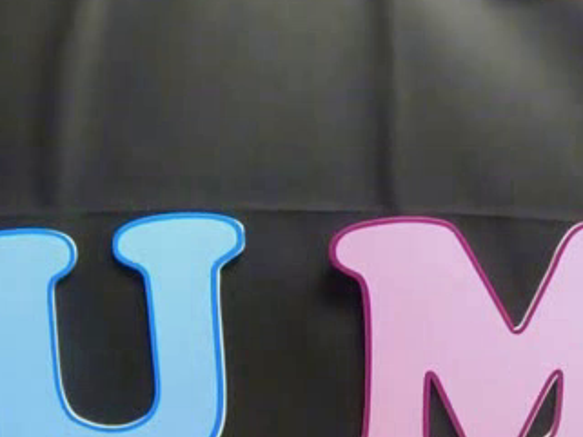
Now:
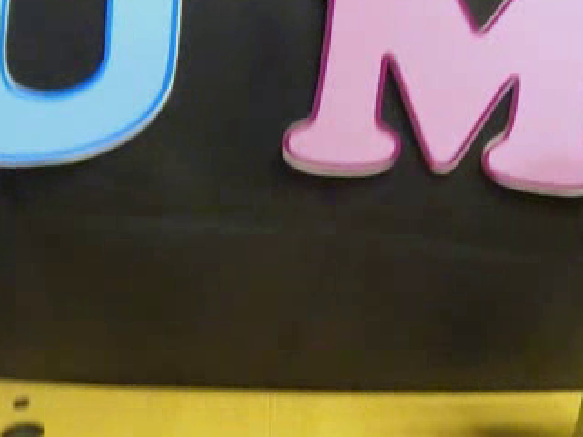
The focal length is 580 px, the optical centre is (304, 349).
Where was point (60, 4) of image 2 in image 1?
[105, 317]
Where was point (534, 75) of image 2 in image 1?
[577, 364]
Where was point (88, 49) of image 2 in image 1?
[139, 375]
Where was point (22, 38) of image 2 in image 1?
[74, 361]
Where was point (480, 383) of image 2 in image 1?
out of view
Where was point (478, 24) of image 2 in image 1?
[516, 320]
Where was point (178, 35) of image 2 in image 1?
[224, 365]
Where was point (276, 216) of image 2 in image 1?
out of view
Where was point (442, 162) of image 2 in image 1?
out of view
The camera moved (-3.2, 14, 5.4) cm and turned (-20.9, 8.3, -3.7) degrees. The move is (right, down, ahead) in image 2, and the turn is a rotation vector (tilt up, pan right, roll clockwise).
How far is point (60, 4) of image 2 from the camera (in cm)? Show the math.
Match in image 1: (105, 317)
Lens distortion: too large to triangulate
Estimated depth ≈ 41.3 cm
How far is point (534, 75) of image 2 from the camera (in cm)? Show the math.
Match in image 1: (577, 364)
Lens distortion: too large to triangulate
Estimated depth ≈ 50.0 cm
